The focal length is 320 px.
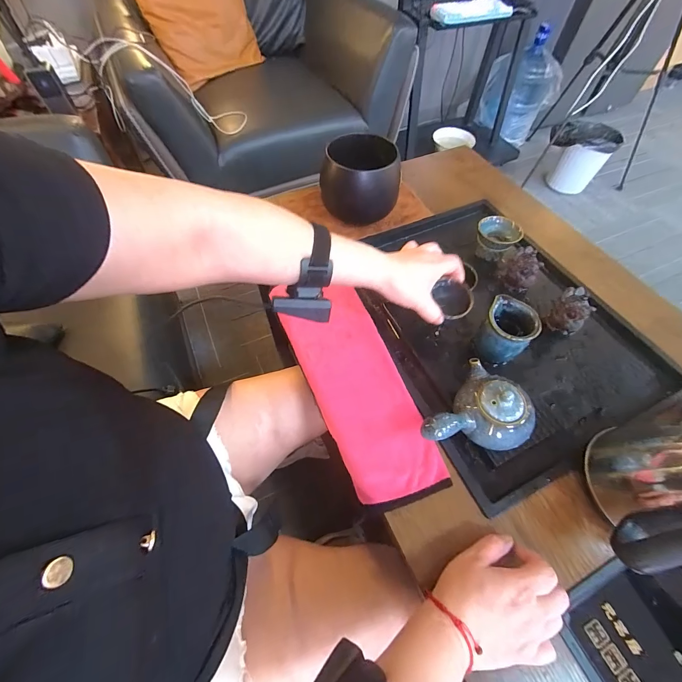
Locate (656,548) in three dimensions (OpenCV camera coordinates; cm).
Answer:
(27.1, 17.8, 27.7)

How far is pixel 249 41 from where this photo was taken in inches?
50.60

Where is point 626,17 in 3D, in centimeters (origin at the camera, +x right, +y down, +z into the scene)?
(108.9, -123.5, 123.3)

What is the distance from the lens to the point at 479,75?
5.327ft

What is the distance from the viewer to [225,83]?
1276 mm

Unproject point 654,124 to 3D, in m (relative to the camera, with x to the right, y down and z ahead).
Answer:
(1.795, -1.239, 1.852)

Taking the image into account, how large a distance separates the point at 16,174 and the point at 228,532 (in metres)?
0.330

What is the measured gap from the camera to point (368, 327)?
497 millimetres

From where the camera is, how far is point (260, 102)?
1341 millimetres

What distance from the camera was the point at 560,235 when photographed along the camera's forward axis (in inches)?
24.95

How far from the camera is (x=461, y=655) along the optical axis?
10.54 inches

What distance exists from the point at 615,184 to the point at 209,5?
189.7 centimetres

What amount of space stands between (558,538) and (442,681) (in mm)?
202

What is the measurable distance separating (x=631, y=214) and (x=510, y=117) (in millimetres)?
726

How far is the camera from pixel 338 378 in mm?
461

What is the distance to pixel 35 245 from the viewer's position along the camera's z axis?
18.0 cm

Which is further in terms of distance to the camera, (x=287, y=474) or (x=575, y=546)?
(x=287, y=474)

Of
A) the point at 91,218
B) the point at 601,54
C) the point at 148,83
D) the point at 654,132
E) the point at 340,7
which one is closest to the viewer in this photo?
the point at 91,218

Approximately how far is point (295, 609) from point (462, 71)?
2.235 meters

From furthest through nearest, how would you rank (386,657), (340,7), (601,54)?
1. (601,54)
2. (340,7)
3. (386,657)

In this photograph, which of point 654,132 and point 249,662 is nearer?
point 249,662

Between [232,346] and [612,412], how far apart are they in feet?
3.225

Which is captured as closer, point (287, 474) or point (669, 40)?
point (287, 474)
